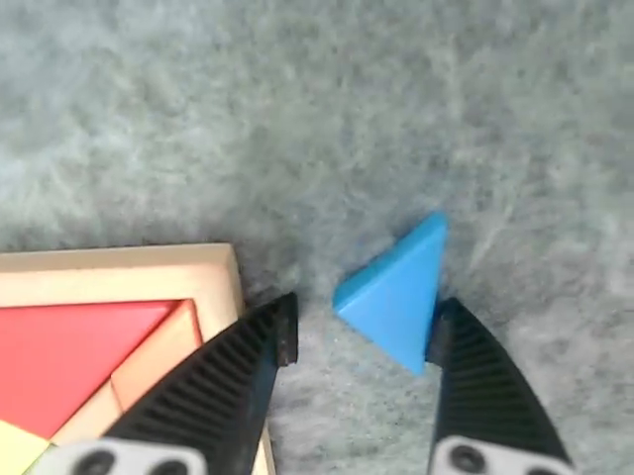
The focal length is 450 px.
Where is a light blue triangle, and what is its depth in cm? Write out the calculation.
Location: (386, 301)
Edges: (349, 279), (436, 294)
Size in pixels = √((436 - 349)² + (294 - 279)²) = 88 px
Actual size ≈ 2.2 cm
Depth = focal length · actual size / size in pixels = 450 · 2.2 / 88 = 11.3 cm
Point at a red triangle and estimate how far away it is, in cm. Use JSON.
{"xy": [60, 350], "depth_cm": 12.1}
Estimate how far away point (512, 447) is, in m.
0.076
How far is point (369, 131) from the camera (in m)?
0.097
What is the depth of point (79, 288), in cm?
11.1
